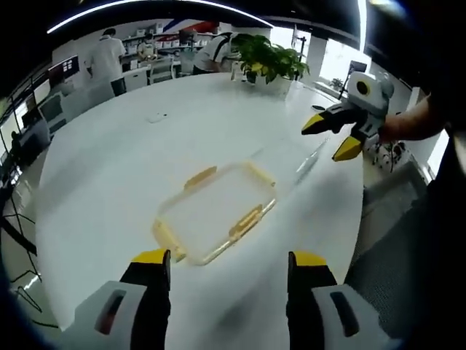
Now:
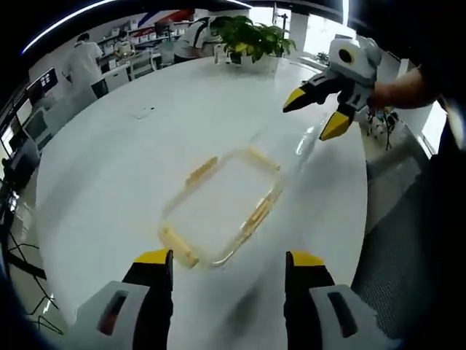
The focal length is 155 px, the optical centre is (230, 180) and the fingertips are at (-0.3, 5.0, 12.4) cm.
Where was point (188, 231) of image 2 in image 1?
[180, 229]
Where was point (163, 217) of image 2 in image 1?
[158, 215]
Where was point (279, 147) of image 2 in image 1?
[278, 165]
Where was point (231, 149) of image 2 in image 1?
[232, 162]
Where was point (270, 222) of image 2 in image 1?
[259, 231]
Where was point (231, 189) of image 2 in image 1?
[225, 197]
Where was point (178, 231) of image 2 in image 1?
[170, 228]
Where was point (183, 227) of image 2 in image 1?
[175, 224]
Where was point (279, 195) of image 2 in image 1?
[271, 207]
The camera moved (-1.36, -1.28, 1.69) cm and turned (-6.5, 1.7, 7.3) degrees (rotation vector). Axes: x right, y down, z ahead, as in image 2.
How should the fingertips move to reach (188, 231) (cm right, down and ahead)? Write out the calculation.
In image 1: (180, 229)
Lens distortion: small
Without the rotation = (180, 229) rotated by (6.5, -1.7, -7.3) degrees = (182, 217)
Parallax in y = 217 - 231 = -14 px
Pixels from centre = 217 - 180 = 37 px
Depth = (focal length × move down - pixels from centre × move ahead) / parallax = (155 × (-1.28) - 37 × 1.69) / (-14) = (-198.4 - 62.53) / (-14) = -260.93 / (-14) = 18.6 cm
Right of the camera ≈ -5.4 cm
Down from the camera ≈ 6.5 cm
From the fingertips = (right, down, depth) - fingertips = (-5.4, 6.5, 18.6) - (-0.3, 5.0, 12.4) = (-5.1, 1.5, 6.2) cm
Between the fingers? no
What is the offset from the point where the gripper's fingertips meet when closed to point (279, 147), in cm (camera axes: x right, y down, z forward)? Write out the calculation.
In image 1: (278, 165)
Lens distortion: small
Without the rotation = (278, 165) rotated by (6.5, -1.7, -7.3) degrees = (270, 141)
Parallax in x = 270 - 279 = -9 px, too small to triangulate
Depth ≈ 28.8 cm
Right of the camera ≈ 9.6 cm
Down from the camera ≈ -6.4 cm
From the fingertips = (right, down, depth) - fingertips = (9.6, -6.4, 28.8) - (-0.3, 5.0, 12.4) = (9.9, -11.4, 16.4) cm
Between the fingers? no
